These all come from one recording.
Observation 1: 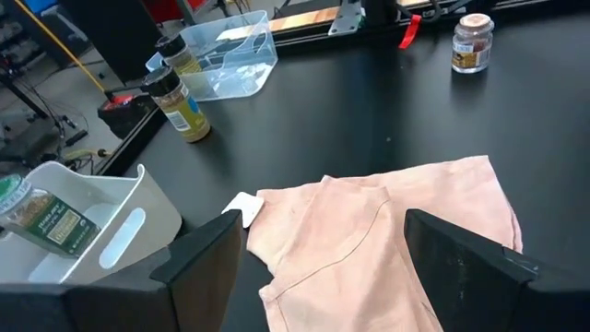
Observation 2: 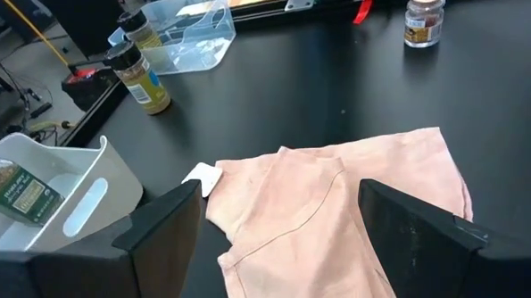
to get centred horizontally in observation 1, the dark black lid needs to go right.
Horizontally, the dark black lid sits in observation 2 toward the left.
